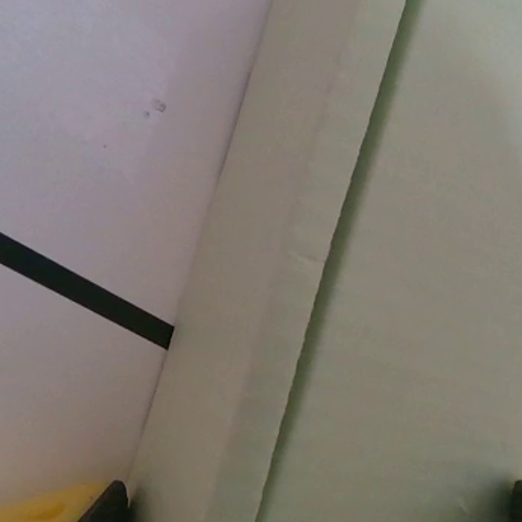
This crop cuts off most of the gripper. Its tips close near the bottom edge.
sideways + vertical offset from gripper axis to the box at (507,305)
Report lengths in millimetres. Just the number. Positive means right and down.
(29, -30)
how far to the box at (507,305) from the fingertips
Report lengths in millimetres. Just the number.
43
